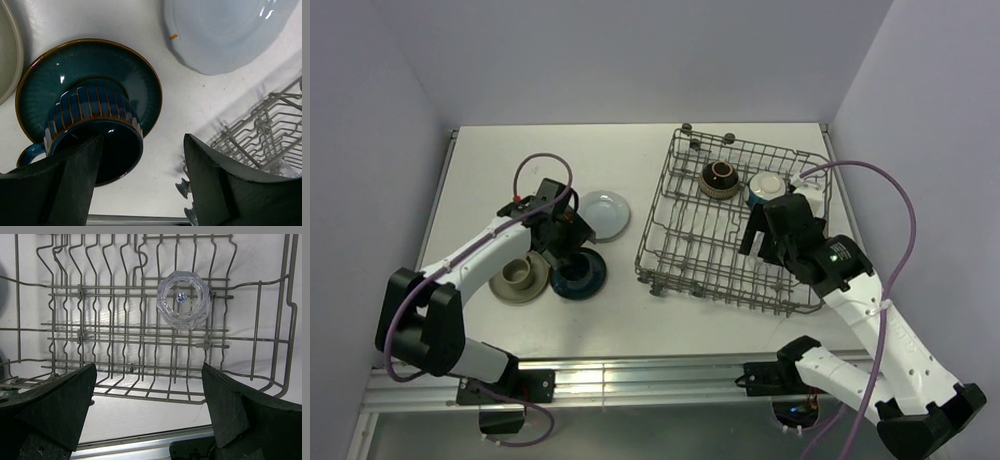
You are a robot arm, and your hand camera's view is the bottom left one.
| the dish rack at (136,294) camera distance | 0.334 metres |
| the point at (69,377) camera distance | 0.110 metres |
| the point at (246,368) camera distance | 0.322 metres |
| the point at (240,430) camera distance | 0.081 metres |
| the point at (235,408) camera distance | 0.087 metres |
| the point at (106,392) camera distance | 0.284 metres |
